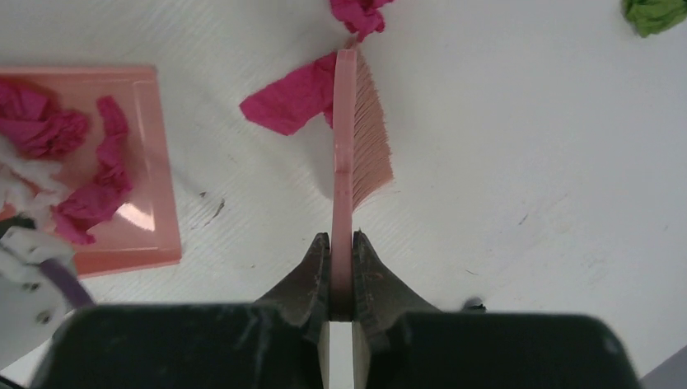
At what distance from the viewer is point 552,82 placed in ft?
0.928

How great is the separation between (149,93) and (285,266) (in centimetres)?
16.5

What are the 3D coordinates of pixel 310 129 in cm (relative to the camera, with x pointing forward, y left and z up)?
(26.7, 2.4, 4.8)

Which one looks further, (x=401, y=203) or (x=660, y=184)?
(x=660, y=184)

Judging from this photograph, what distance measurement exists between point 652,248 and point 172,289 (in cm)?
45.9

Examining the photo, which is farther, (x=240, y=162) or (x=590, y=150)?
(x=590, y=150)

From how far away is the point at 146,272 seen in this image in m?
0.284

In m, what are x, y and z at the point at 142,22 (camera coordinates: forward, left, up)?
(0.230, 0.130, 0.111)

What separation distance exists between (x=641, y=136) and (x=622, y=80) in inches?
2.27

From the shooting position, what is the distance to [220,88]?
0.818 feet

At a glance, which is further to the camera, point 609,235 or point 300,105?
point 609,235

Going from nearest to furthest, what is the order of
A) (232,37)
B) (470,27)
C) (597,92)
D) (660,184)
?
(232,37)
(470,27)
(597,92)
(660,184)

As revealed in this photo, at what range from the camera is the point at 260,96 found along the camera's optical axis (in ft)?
0.829

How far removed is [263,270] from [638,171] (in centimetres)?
35.0

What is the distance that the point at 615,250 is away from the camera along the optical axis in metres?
0.348

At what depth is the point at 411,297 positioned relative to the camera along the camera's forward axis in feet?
0.269

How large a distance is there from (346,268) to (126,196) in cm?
22.5

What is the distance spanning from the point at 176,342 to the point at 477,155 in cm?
29.4

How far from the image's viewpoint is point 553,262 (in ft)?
1.118

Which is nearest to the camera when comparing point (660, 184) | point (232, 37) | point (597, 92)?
point (232, 37)

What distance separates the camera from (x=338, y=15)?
22.8 cm

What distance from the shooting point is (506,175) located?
304 mm

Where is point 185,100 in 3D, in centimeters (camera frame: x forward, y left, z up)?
(24.8, 11.0, 6.6)
